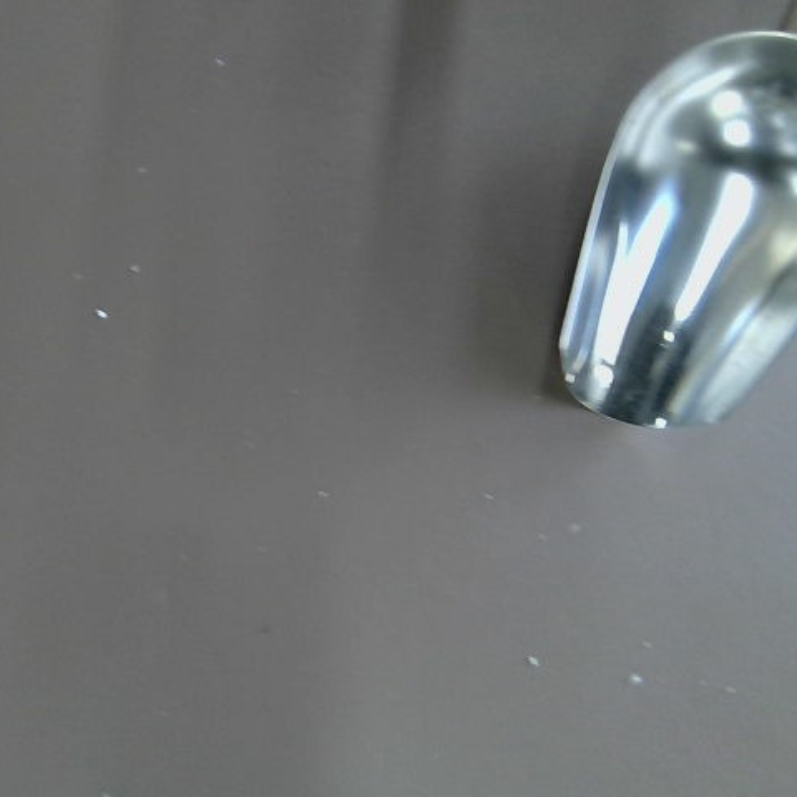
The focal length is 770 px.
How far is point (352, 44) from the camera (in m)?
0.325
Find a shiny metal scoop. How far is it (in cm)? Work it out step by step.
Position in the image: (711, 253)
Opposite edges: (666, 425), (770, 34)
Span in pixels = sqrt((770 - 666)^2 + (425 - 34)^2) = 405 px
Physical span ≈ 14.7 cm
Distance = focal length * physical span / span in pixels = 770 * 14.7 / 405 = 27.9 cm
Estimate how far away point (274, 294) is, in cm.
31.6
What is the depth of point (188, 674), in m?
0.304
